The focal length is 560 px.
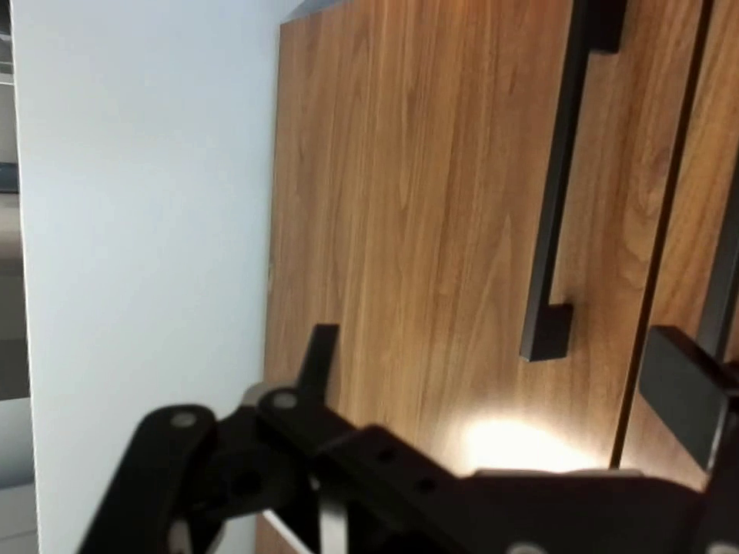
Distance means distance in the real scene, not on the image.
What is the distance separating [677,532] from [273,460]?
2.82 inches

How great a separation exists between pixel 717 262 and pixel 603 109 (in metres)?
0.13

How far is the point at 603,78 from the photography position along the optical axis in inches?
12.89

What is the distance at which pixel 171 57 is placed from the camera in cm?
73.4

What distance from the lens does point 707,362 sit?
0.428ft

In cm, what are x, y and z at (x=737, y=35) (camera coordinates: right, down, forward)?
(17.4, -11.4, 26.3)

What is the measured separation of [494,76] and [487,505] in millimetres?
384

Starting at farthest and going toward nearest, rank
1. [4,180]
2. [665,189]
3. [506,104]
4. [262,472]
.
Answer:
[4,180] → [506,104] → [665,189] → [262,472]

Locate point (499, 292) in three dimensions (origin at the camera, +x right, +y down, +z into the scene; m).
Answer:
(0.096, 0.012, 0.411)

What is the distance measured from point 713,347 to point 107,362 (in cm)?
75.6

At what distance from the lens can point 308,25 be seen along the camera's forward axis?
2.273ft

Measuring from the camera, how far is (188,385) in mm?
849

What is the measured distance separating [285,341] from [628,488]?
0.73 m

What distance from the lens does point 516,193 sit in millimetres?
394

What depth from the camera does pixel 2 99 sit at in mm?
5607

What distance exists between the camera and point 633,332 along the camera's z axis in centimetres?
31.6

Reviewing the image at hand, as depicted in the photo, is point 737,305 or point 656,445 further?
point 656,445

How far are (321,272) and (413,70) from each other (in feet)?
0.89

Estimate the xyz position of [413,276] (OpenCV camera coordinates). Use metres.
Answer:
(0.040, 0.000, 0.510)

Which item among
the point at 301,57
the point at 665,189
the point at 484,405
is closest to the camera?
the point at 665,189

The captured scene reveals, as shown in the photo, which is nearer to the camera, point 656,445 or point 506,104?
point 656,445

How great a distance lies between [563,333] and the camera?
35.1cm

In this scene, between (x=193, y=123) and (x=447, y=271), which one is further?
(x=193, y=123)
